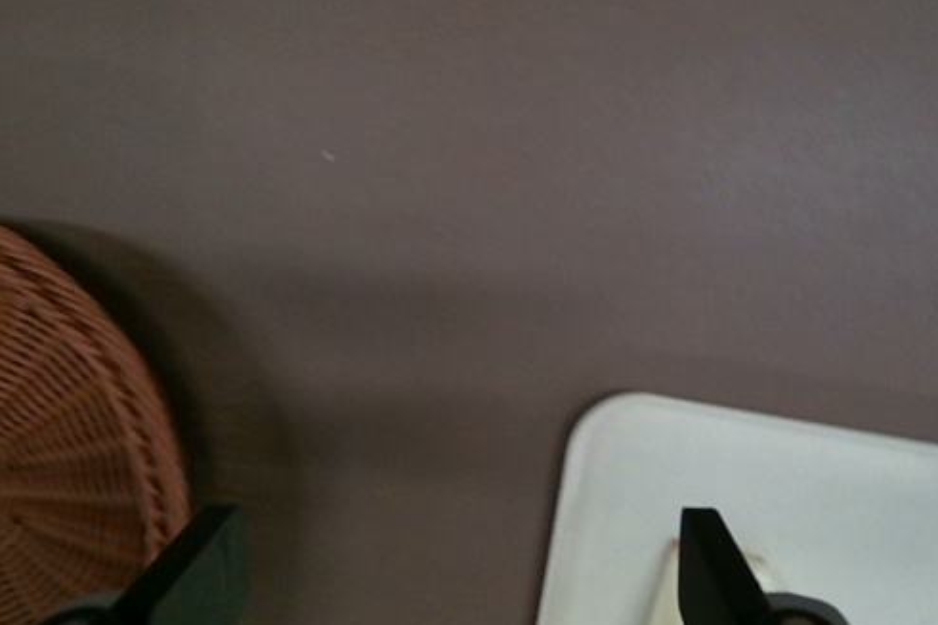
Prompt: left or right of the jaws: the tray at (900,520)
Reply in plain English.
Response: Right!

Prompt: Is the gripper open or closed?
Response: The gripper is open.

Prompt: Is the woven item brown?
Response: Yes, reddish-brown.

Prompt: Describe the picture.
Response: A gripper's two dark fingers are seen over a brownish-grey surface, with part of a round brown woven item on the left and a white item with a rounded corner at the lower right, partly hiding something pale.

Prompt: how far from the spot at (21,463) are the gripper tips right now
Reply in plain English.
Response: 12.5 inches from the fingertips.

